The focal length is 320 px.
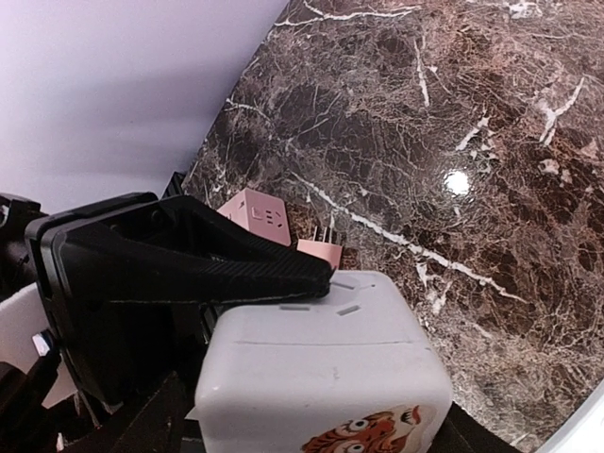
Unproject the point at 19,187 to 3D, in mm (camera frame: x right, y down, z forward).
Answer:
(-537, -78, 474)

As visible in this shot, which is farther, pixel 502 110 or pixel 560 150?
pixel 502 110

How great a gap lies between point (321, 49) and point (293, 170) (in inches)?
6.79

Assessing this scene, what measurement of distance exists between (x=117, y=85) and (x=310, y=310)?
570mm

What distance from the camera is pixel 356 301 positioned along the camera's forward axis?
0.276ft

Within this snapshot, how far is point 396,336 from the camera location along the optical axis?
0.070m

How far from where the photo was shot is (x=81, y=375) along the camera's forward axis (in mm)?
98

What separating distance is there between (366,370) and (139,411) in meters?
0.057

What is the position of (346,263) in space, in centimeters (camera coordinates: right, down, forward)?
(5.0, 3.4, 29.9)

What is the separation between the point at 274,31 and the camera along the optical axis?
1.577 feet

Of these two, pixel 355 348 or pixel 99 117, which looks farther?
pixel 99 117

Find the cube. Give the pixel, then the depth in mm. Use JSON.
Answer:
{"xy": [321, 369], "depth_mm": 61}

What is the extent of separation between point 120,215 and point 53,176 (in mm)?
582

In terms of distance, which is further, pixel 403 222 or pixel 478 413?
pixel 403 222

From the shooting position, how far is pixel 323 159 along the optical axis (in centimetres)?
34.5

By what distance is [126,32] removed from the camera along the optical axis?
42.7 cm

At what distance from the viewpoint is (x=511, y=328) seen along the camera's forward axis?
0.603ft

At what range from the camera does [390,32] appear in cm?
30.5
